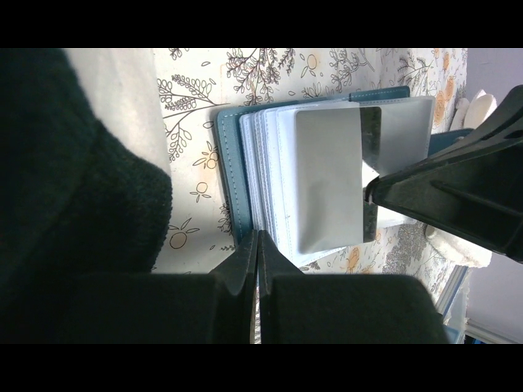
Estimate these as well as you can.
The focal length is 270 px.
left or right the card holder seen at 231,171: Left
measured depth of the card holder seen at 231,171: 5 in
